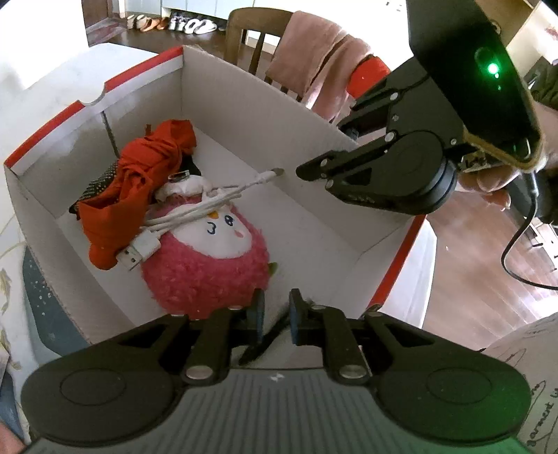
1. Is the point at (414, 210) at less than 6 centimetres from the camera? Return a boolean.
False
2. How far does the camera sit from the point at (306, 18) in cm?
45.8 centimetres.
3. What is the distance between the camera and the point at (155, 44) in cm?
154.1 centimetres.
